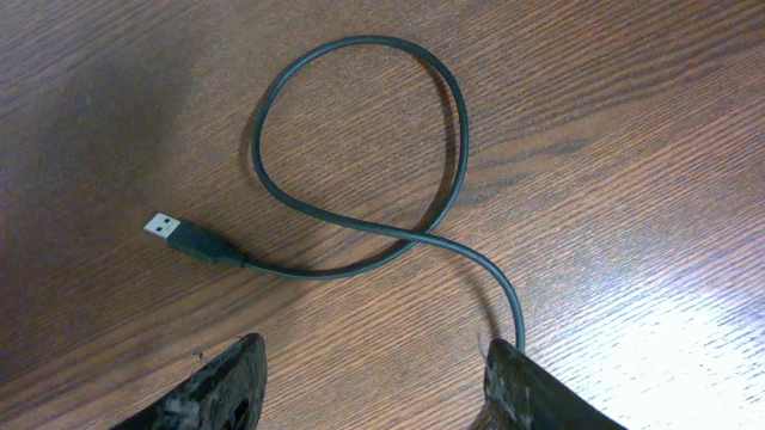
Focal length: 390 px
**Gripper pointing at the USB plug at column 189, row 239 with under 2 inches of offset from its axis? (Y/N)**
N.

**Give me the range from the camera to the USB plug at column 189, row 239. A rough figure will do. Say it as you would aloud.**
Seven inches.

